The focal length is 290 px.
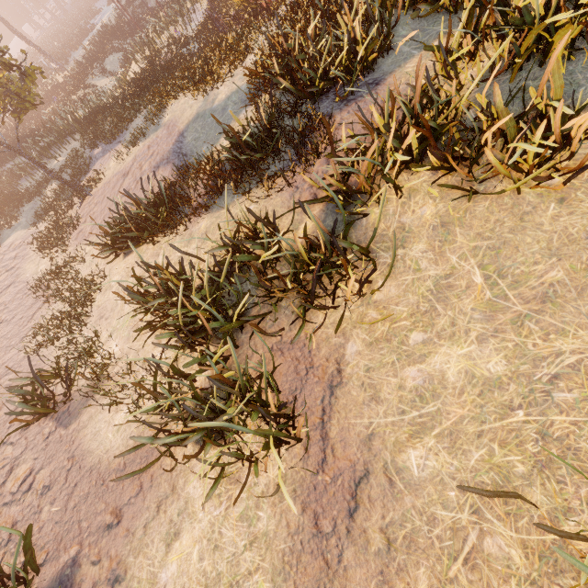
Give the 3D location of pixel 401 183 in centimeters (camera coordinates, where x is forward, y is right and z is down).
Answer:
(470, 171, -177)

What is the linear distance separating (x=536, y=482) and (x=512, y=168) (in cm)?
341

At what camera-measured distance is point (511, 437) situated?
2.83 metres

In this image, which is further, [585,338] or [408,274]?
[408,274]

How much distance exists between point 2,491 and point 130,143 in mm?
12054

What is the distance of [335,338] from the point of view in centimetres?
417

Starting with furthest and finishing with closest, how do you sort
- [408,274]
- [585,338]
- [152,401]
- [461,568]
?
[152,401] → [408,274] → [585,338] → [461,568]

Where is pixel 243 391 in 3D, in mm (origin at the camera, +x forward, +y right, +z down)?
(3988, -692, 1327)

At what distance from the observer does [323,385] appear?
3955mm

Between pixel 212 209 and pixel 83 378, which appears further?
pixel 212 209

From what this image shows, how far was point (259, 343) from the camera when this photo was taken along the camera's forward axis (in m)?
4.79

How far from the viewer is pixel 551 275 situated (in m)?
3.23

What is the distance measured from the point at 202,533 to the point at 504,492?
3428 mm

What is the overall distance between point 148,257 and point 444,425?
7489 millimetres

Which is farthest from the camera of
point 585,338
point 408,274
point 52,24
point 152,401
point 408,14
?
point 52,24

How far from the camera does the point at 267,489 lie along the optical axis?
3.63 metres

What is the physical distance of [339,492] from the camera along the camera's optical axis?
3.28 m

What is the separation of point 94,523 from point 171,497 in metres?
1.36

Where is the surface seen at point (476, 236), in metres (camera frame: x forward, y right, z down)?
(3.79, 2.35, -0.74)

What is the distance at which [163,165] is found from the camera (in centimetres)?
961

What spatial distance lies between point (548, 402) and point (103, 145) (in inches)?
703

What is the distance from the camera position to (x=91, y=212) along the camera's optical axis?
1114 cm

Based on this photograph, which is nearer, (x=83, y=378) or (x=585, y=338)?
(x=585, y=338)
